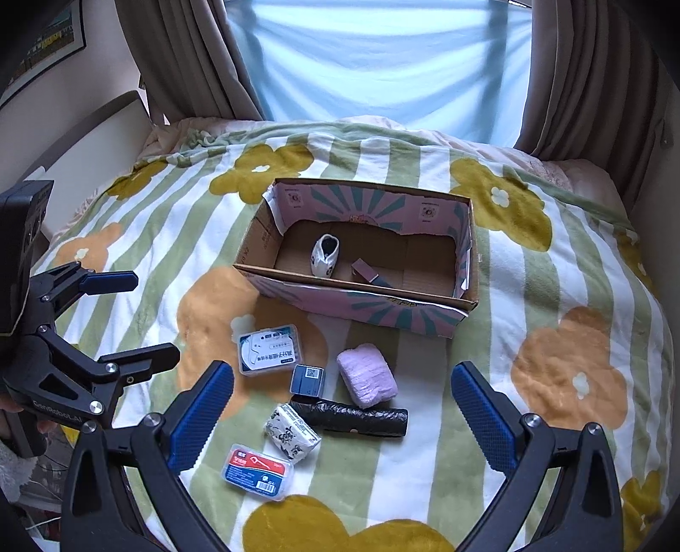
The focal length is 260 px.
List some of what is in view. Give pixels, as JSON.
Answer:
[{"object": "clear floss case", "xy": [270, 350]}, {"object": "small blue box", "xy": [307, 378]}, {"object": "wallet", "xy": [364, 271]}, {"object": "black bag roll", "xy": [355, 418]}, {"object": "open cardboard box", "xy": [361, 298]}, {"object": "purple towel roll", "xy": [368, 375]}]

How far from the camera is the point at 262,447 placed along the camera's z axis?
0.25 meters

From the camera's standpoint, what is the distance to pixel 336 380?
30.0cm
